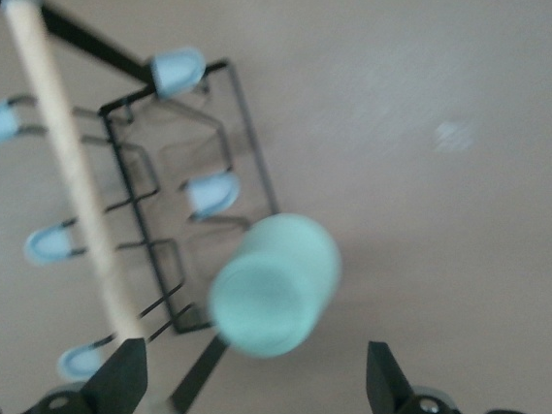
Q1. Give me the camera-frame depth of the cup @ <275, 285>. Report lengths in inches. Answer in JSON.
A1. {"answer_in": 7.9}

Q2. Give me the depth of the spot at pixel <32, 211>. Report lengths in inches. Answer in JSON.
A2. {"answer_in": 15.1}

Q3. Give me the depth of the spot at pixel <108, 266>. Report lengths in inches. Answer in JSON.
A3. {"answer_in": 7.8}

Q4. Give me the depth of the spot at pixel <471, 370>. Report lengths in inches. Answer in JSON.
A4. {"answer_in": 13.1}

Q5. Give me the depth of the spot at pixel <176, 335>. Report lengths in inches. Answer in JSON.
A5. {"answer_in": 14.6}

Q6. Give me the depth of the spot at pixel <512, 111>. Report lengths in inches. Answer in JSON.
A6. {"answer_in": 12.3}

